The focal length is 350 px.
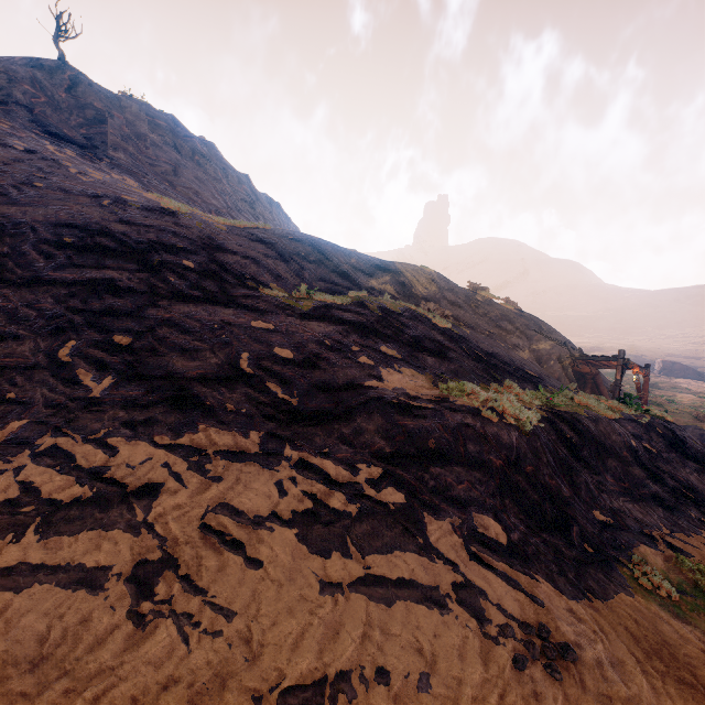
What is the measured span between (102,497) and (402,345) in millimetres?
6749

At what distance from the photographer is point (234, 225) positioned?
14375mm

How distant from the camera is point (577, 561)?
15.6 ft

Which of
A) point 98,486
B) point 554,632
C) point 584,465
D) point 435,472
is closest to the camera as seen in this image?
point 554,632

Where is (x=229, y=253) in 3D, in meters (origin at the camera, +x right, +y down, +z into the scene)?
(-3.92, -3.15, 11.25)

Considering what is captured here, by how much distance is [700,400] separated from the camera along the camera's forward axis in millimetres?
32969

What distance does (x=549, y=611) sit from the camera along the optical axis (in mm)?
3719

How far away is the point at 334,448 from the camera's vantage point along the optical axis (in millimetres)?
5176

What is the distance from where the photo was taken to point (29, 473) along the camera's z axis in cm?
388

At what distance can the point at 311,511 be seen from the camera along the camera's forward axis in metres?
4.02

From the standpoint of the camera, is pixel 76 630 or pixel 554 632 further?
pixel 554 632

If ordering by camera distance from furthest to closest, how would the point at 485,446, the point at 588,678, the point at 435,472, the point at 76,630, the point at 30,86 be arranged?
1. the point at 30,86
2. the point at 485,446
3. the point at 435,472
4. the point at 588,678
5. the point at 76,630

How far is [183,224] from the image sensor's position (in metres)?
12.0

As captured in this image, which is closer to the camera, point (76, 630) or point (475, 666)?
point (76, 630)

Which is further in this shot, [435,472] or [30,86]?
[30,86]

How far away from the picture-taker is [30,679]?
7.39 ft

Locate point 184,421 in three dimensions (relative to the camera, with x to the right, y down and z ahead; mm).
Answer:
(-2429, 996, 5098)

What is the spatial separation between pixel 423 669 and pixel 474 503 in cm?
234

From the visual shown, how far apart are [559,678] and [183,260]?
10836 millimetres

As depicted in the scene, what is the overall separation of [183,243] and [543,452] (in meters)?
10.8

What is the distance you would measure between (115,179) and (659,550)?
2209 cm

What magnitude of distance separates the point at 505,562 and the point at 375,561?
171 cm

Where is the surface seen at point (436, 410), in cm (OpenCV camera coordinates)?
(142, 97, 593)
